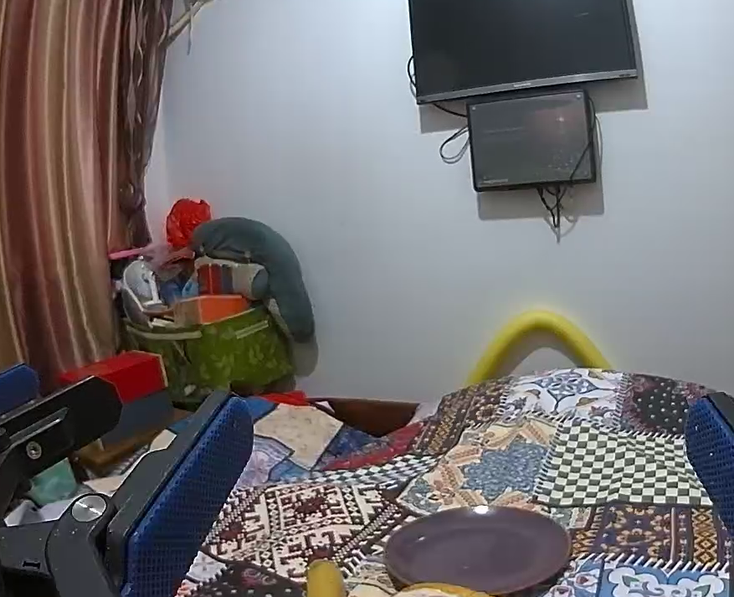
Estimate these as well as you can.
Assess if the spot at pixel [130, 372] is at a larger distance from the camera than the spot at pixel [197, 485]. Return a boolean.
true

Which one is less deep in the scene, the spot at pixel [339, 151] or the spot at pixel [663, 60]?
the spot at pixel [663, 60]

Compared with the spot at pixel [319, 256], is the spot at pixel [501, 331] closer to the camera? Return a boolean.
true

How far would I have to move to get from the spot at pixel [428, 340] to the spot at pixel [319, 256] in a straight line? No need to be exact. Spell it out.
two feet

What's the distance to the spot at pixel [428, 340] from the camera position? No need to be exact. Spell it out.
six feet

